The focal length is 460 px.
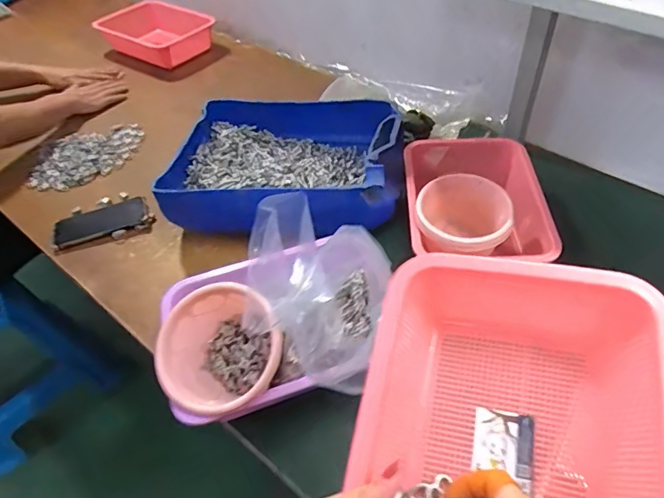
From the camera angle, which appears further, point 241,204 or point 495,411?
point 241,204

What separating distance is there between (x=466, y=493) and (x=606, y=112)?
2.786 ft

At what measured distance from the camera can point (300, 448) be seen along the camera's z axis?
63.2 cm

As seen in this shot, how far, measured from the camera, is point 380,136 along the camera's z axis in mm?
809

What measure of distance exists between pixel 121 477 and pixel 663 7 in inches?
59.67

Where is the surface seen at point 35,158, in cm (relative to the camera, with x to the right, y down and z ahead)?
(-59.5, -18.4, 99.1)

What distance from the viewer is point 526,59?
835 mm

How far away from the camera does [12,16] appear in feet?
4.568

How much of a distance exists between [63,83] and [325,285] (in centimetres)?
100.4

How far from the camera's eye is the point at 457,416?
36.1 centimetres

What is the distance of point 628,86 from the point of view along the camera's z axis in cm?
81.9

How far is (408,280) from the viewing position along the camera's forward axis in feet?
1.156

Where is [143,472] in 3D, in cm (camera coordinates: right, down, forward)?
(-51.2, 61.1, 131.7)

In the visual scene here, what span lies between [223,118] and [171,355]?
1.737 ft

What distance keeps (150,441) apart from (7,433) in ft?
1.139

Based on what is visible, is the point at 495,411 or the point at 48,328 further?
the point at 48,328

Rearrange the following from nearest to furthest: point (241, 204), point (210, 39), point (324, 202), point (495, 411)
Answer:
point (495, 411)
point (324, 202)
point (241, 204)
point (210, 39)

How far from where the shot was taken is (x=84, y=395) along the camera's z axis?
1366mm

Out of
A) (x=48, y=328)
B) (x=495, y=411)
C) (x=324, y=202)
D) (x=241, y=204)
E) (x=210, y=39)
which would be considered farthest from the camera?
(x=48, y=328)

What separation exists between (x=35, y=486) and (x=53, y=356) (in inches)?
13.31

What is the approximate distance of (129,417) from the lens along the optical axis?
1.334 meters

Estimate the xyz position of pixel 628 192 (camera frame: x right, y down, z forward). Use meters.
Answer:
(0.648, -0.124, 0.958)

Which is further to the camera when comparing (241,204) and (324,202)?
(241,204)
